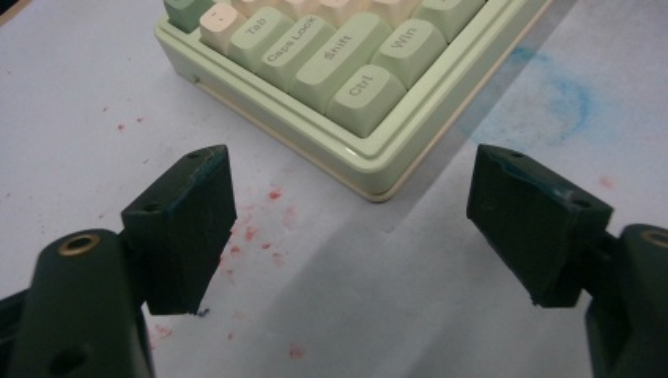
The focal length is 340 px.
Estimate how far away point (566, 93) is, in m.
0.12
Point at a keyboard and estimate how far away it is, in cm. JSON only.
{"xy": [355, 74], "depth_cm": 11.4}
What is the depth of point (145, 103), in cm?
18.7
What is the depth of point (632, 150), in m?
0.11
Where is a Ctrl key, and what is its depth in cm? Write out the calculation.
Location: (363, 103)
Opposite edges: (341, 127), (388, 73)
Size in pixels = sqrt((388 - 341)^2 + (127 - 73)^2) = 72 px
True size: about 2.2 cm
Depth = focal length * true size / size in pixels = 340 * 2.2 / 72 = 10.4 cm
